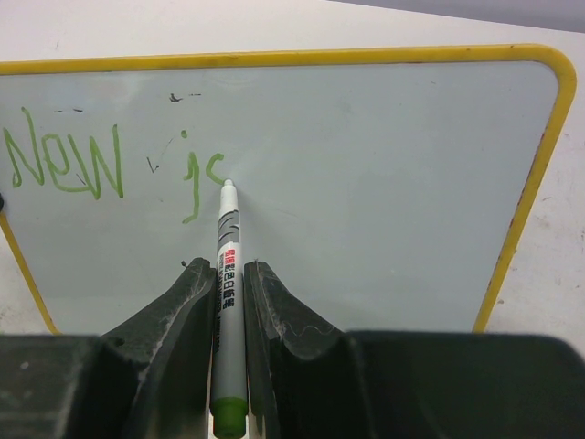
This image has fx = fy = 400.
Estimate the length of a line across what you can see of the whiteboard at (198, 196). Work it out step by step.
Real size ≈ 29.4 cm
Edges: (5, 202), (538, 186)
Size in the image = sqrt((538 - 5)^2 + (202 - 186)^2) = 533 px
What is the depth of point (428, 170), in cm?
18.9
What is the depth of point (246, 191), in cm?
21.5
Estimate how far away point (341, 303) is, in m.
0.243
